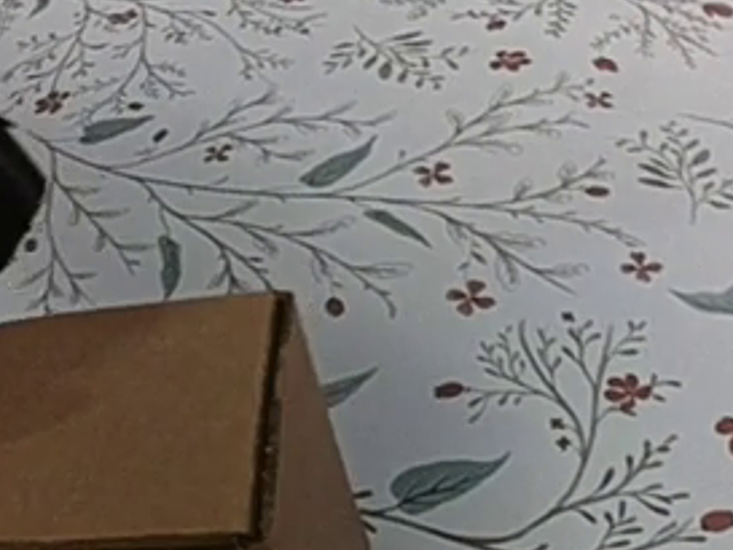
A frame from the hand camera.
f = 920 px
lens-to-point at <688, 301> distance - 10 inches
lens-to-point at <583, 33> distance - 15 inches
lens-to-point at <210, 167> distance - 14 inches
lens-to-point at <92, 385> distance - 6 inches
